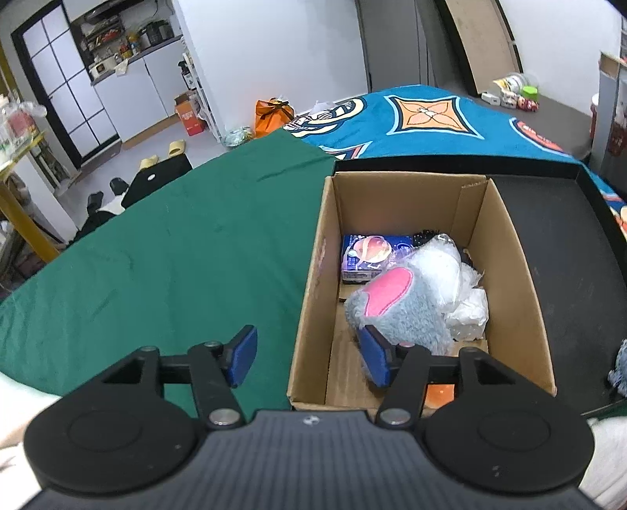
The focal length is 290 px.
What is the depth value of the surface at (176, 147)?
65.6 inches
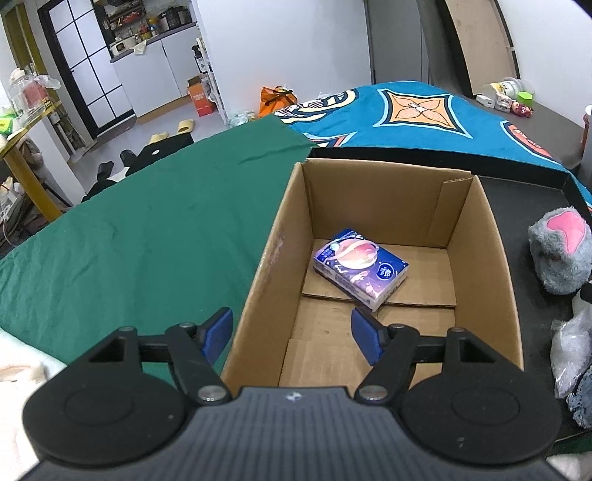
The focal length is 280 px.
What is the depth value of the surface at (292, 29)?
44.8 inches
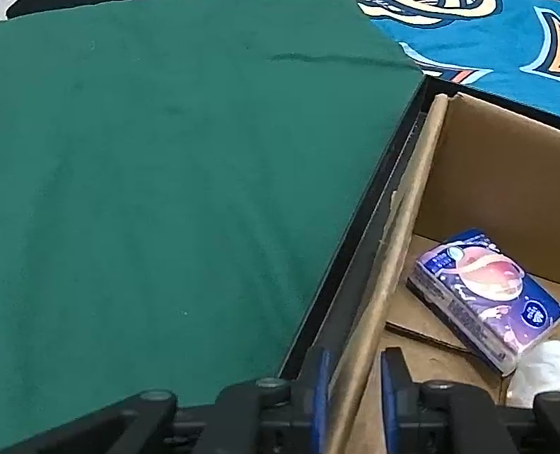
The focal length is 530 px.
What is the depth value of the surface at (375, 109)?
16.2 inches
